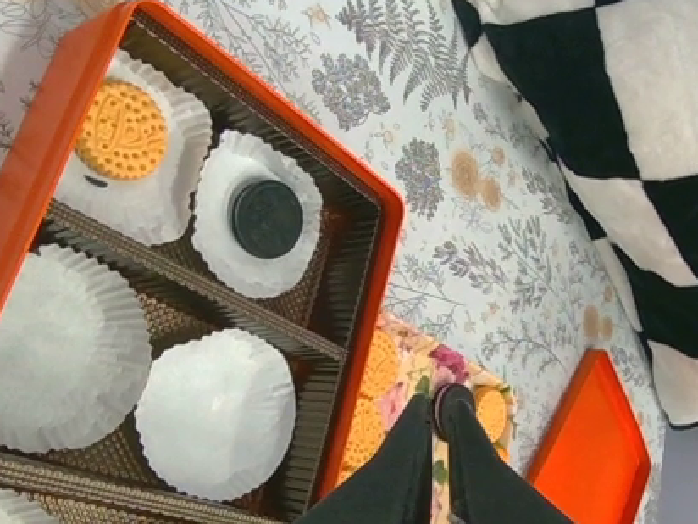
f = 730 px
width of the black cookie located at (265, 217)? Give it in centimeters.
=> Around 4.4 centimeters
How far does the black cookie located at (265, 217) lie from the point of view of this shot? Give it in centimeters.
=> Around 43.0 centimeters
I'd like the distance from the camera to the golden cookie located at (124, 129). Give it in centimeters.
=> Around 35.9 centimeters
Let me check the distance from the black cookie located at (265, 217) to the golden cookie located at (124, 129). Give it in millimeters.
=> Around 94 millimeters
